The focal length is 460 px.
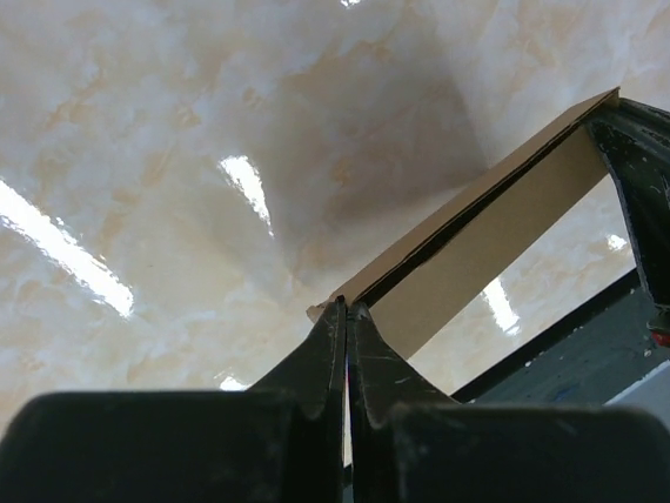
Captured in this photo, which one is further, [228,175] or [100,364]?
[100,364]

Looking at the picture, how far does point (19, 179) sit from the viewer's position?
7.62 inches

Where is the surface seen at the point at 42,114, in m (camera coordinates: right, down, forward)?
(-0.117, -0.055, 0.185)

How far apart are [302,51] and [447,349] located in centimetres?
22.1

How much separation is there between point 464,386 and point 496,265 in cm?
21.1

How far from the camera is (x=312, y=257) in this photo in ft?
0.84

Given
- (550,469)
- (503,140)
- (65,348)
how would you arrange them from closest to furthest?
1. (550,469)
2. (65,348)
3. (503,140)

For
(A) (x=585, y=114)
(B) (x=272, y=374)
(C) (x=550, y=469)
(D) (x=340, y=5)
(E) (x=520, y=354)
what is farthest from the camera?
(E) (x=520, y=354)

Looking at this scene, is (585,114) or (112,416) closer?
(112,416)

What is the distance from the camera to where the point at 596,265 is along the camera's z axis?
333 mm

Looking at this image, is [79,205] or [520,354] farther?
[520,354]

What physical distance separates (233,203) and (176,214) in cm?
2.7

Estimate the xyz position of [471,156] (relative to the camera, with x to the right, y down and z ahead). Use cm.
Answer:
(7.7, -5.3, 25.7)

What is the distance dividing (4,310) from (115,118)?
0.355 feet

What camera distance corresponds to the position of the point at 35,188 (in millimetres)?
197

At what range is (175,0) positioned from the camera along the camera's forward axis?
18.1 cm

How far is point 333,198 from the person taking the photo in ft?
0.80

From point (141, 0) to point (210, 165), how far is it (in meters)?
0.07

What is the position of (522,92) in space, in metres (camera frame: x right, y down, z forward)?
(0.102, -0.087, 0.247)

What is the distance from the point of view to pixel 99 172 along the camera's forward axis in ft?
0.66

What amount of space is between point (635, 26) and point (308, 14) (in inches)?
7.36

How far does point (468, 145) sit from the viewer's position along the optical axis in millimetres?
252

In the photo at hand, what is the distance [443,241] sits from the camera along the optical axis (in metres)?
0.16
